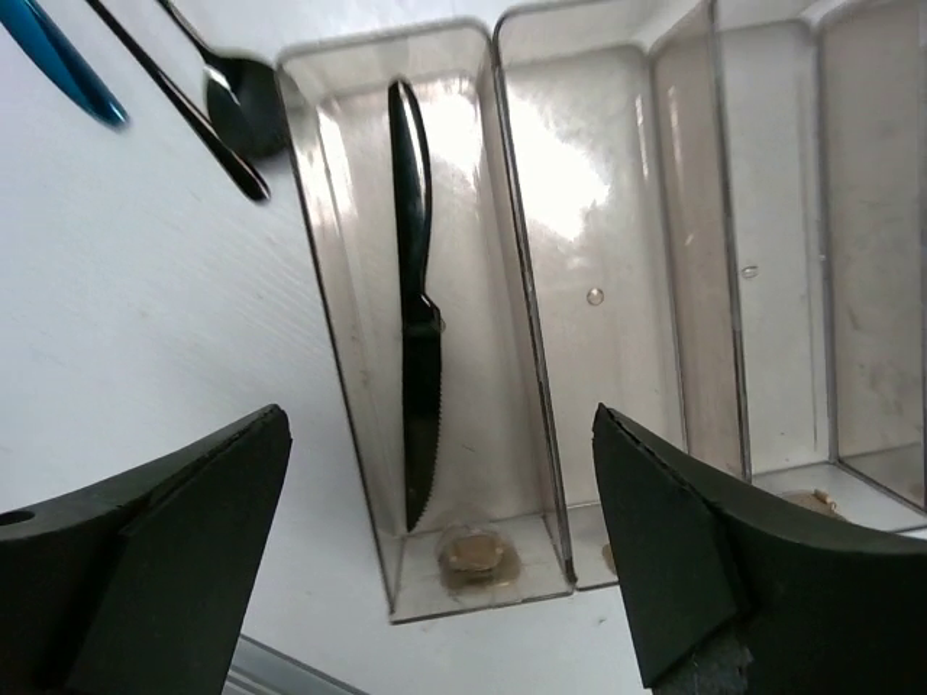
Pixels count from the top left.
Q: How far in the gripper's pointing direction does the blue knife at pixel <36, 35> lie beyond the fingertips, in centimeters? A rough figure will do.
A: 18
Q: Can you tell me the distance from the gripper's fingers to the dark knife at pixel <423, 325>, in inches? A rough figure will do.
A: 5
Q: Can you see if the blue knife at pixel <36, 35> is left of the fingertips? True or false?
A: true
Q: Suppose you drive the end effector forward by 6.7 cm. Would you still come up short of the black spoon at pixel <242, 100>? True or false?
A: true
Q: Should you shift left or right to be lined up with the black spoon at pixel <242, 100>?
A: left
